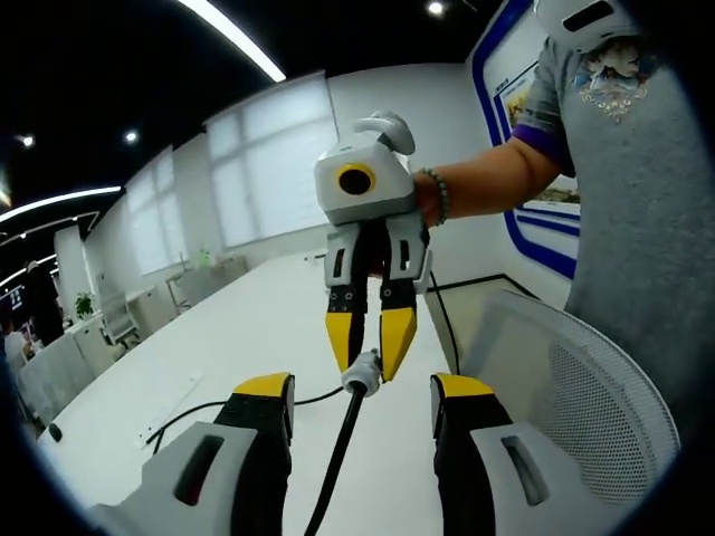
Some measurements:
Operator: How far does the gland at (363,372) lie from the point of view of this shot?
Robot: 11.9 centimeters
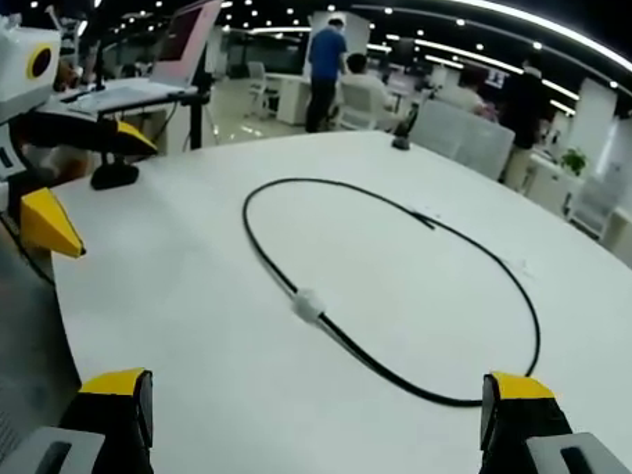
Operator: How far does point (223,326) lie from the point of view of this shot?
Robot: 25.8 centimeters
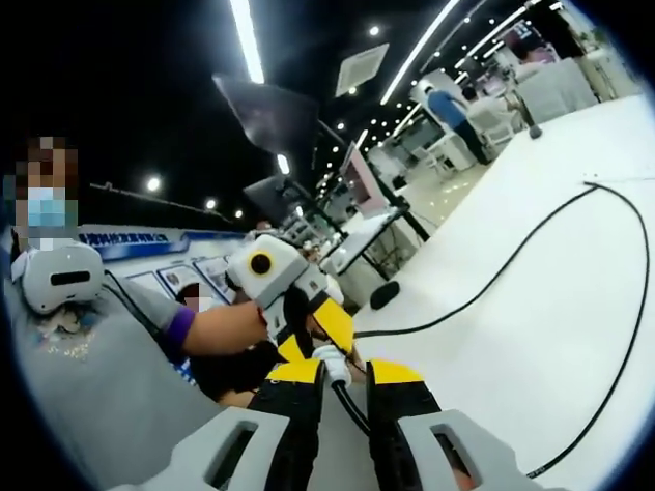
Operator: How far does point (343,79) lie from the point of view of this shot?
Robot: 246.4 centimeters
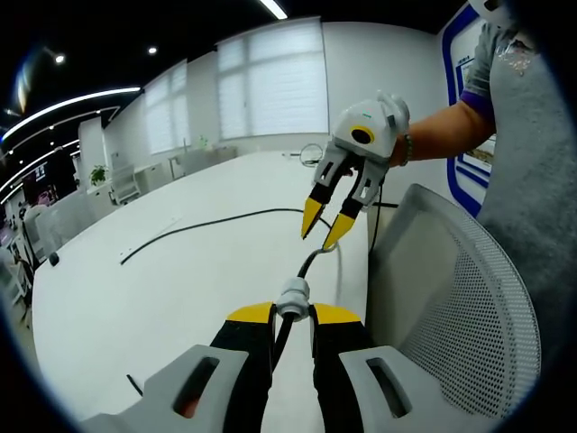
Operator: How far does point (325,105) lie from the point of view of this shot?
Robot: 211.5 centimeters
